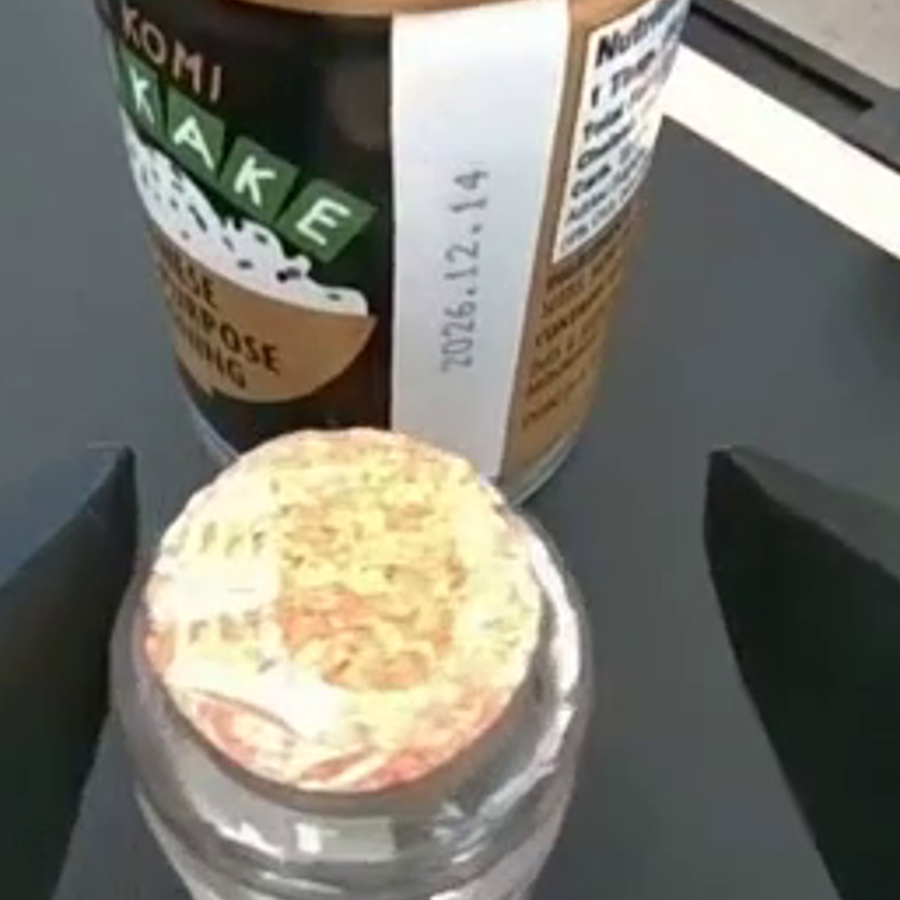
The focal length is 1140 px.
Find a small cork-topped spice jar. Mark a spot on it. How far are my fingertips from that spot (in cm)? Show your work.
Where the fingertips would meet: pixel (426, 515), depth ≈ 11.0 cm
Small cork-topped spice jar: pixel (355, 653), depth ≈ 8.1 cm
Ahead = object depth − fingertip depth = 8.1 − 11.0 = -2.9 cm
Right of the fingertips ≈ -0.8 cm
Down from the fingertips ≈ 0.5 cm
Distance = √(ahead² + right² + down²) = √((-2.9)² + (-0.8)² + 0.5²) = 3.0 cm
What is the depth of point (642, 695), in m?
0.140
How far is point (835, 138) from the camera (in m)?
0.200
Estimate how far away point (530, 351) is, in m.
0.122
